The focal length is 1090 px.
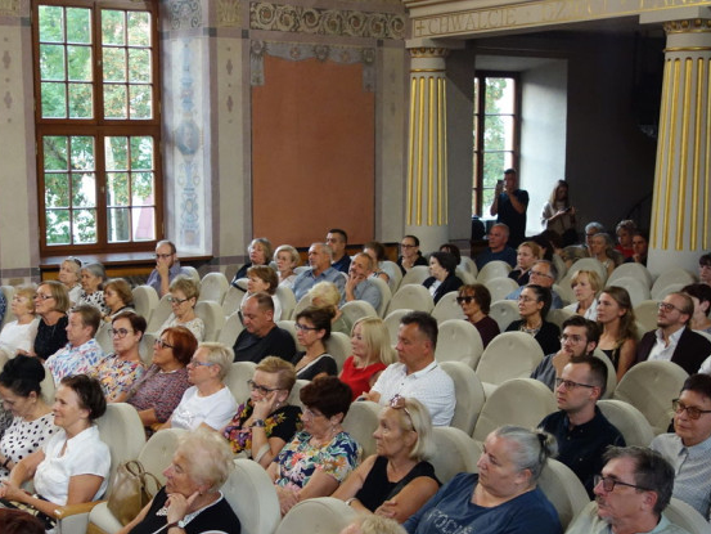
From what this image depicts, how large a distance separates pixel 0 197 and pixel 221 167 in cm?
225

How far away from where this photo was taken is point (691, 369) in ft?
17.4

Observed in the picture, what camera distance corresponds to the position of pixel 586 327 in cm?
501

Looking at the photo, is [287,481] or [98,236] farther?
[98,236]

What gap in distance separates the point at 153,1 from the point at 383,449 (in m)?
8.51

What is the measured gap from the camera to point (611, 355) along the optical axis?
18.2 ft

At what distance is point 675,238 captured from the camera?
28.2ft

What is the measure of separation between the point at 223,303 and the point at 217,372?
365cm

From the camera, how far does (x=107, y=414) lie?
4.35m

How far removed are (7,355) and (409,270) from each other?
4.74m

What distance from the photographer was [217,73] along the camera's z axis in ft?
35.6

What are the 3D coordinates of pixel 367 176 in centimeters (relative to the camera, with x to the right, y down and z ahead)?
(12, -99, 1207)

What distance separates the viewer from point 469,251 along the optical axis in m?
12.7

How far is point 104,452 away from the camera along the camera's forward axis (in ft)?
13.6

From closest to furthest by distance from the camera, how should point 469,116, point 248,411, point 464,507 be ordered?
point 464,507 → point 248,411 → point 469,116

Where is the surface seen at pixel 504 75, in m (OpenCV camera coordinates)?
(1.89, -2.43, 14.11)

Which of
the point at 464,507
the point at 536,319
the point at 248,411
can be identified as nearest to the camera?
the point at 464,507

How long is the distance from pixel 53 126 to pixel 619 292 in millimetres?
6783

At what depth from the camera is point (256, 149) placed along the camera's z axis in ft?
36.8

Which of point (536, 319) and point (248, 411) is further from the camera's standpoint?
point (536, 319)

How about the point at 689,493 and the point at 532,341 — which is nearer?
the point at 689,493

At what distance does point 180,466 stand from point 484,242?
1008cm

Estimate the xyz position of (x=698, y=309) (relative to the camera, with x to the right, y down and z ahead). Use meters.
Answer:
(1.88, 0.24, 6.03)
